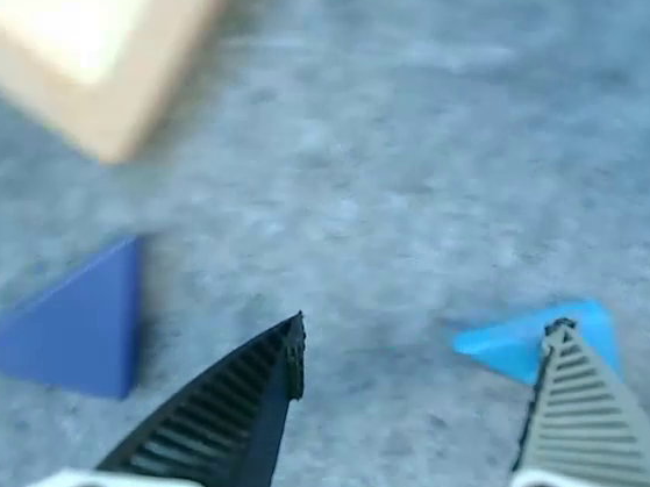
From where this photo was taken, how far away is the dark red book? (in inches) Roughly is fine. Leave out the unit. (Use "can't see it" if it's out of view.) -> can't see it
